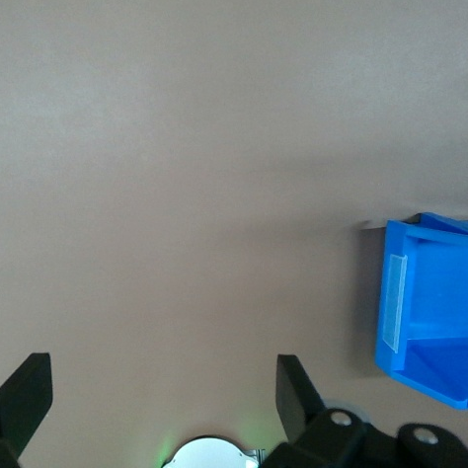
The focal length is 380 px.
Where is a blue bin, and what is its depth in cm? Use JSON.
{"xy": [438, 335], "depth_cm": 64.2}
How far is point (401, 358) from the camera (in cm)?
57.9
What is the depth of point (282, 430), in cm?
68.6
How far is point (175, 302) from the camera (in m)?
0.643
